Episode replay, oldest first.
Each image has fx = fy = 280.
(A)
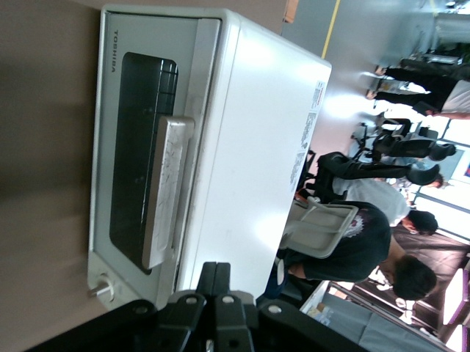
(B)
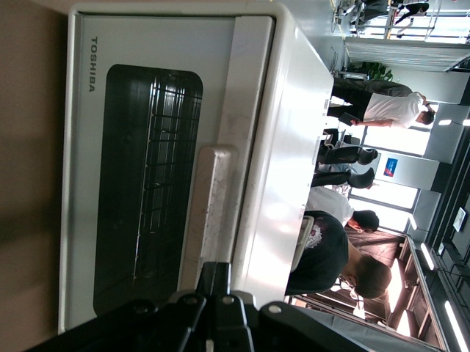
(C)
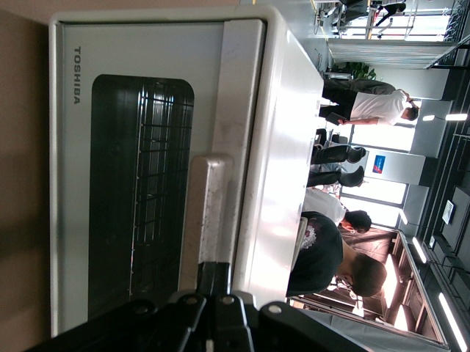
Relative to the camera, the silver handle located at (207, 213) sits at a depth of 15.0 centimetres.
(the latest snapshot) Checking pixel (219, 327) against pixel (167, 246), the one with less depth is pixel (219, 327).
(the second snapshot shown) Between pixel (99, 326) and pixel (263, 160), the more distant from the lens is pixel (263, 160).
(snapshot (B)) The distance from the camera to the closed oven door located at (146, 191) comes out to 23.3 centimetres.
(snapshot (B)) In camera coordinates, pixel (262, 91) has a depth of 16.3 centimetres.
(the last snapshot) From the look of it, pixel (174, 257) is 23.4 centimetres from the camera.
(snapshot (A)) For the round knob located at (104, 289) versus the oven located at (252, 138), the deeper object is the round knob.
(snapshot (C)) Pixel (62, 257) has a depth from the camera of 24.5 centimetres.
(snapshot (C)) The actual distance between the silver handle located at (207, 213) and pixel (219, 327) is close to 7.1 centimetres.
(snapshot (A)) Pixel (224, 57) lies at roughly 20.3 centimetres from the camera.
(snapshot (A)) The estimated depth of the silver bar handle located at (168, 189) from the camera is 22.9 centimetres.
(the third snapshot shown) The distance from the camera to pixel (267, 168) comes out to 17.4 centimetres.
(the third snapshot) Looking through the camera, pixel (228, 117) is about 16.3 centimetres away.
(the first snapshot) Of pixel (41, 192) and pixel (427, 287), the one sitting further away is pixel (427, 287).
